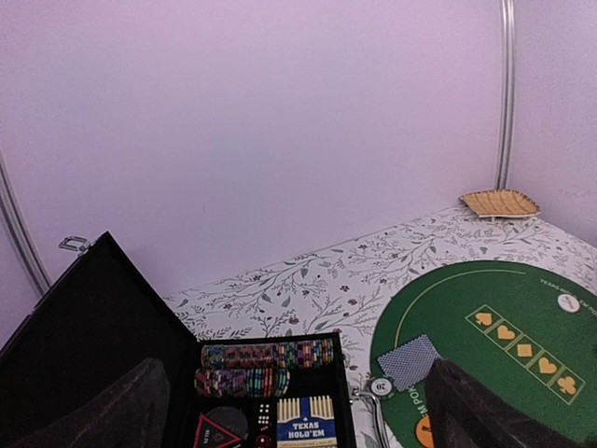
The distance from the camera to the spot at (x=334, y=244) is 69.4 cm.
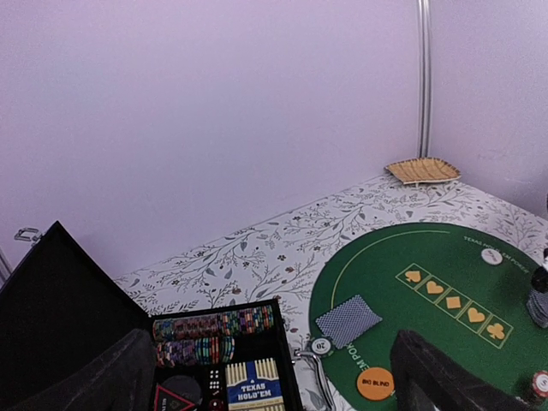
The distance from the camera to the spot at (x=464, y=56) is 64.2 cm.
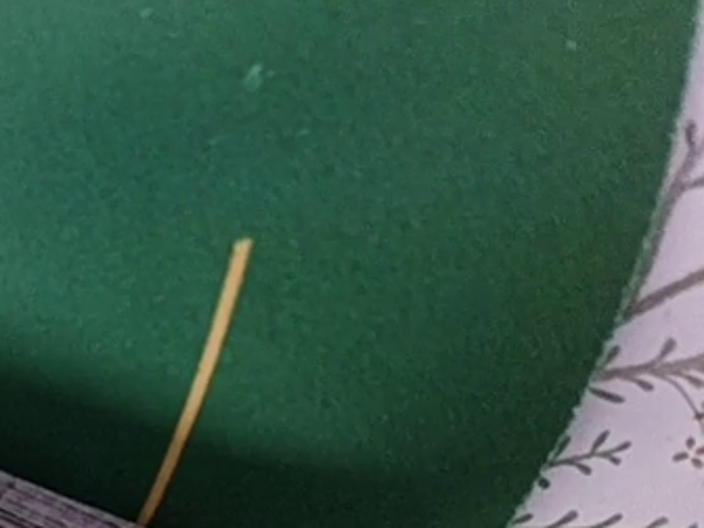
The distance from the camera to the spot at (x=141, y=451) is 8.5 cm.
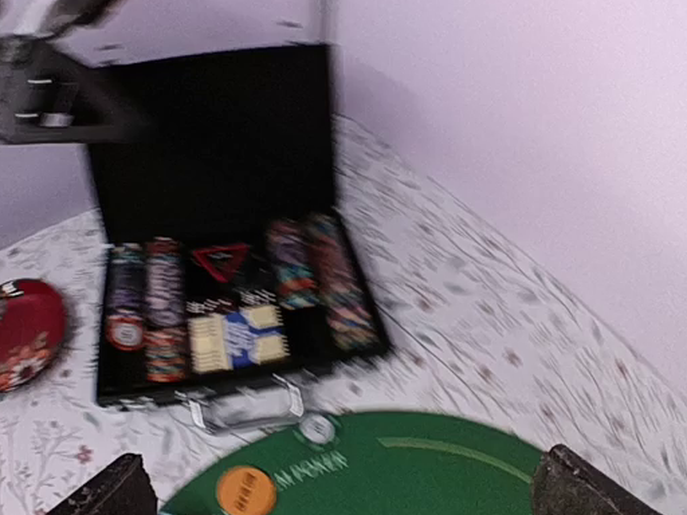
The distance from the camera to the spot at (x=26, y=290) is 46.9 cm.
